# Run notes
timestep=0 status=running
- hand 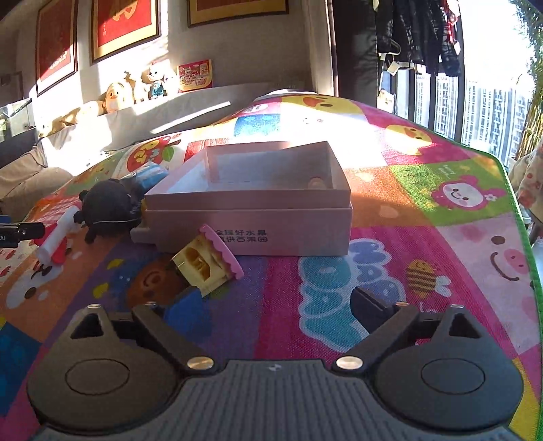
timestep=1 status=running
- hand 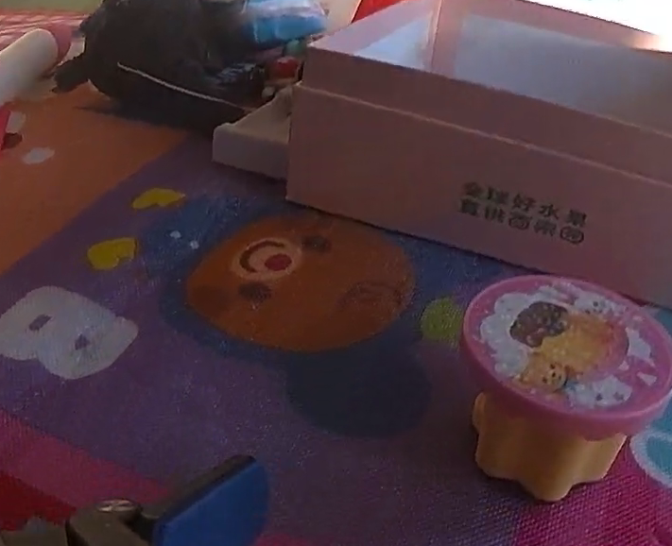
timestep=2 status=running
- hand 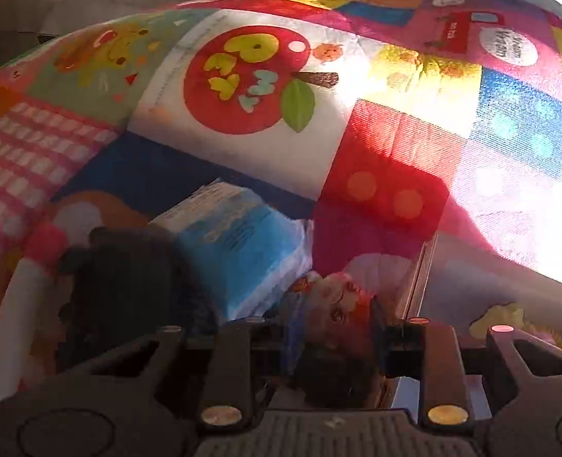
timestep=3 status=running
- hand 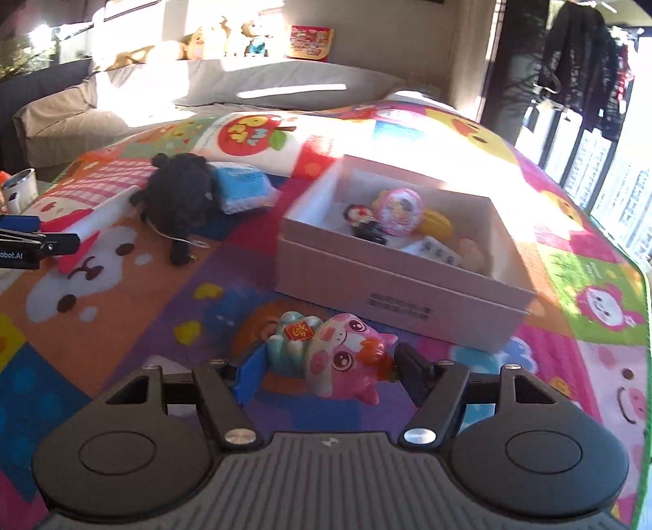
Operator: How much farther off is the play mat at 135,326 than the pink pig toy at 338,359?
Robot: Roughly 7.2 cm
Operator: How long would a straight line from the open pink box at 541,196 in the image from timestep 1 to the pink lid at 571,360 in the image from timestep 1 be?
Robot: Roughly 10.2 cm
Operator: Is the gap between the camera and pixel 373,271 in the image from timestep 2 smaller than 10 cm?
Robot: No
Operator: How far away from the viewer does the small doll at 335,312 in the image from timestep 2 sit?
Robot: Roughly 20.5 cm
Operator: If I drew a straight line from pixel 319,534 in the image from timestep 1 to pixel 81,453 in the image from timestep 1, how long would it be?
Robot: Roughly 6.9 cm
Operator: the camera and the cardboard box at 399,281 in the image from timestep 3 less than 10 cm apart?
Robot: No
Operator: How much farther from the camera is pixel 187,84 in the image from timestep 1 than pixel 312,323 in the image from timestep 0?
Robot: 18.8 cm
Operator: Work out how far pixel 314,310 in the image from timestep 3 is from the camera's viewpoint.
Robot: Roughly 23.4 cm
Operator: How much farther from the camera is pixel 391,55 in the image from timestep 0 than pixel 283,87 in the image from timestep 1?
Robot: 97.1 cm
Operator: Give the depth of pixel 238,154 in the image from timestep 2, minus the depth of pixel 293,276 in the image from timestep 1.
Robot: 6.0 cm
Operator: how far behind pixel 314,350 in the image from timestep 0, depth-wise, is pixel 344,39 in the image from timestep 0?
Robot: Roughly 88.5 cm
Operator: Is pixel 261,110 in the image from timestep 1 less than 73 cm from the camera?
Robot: Yes
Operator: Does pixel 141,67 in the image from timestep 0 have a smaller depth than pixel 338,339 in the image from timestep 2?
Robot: No
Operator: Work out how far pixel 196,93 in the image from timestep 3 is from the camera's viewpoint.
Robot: Roughly 133.0 cm
